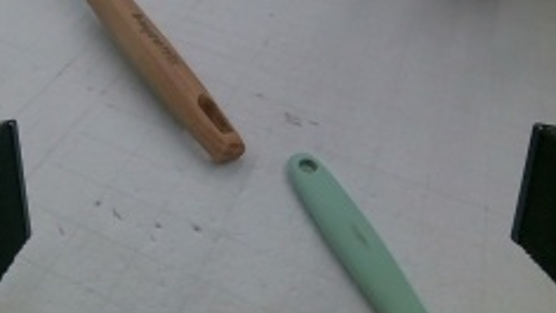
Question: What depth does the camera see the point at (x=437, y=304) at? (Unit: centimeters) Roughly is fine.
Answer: 19 centimeters

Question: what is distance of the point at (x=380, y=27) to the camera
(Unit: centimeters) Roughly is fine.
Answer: 30 centimeters

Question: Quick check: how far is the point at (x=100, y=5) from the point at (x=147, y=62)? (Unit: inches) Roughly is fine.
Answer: 2 inches

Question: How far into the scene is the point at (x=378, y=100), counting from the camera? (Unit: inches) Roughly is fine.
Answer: 10 inches

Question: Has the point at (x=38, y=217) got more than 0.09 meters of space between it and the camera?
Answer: Yes

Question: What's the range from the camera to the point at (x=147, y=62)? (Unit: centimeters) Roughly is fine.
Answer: 23 centimeters

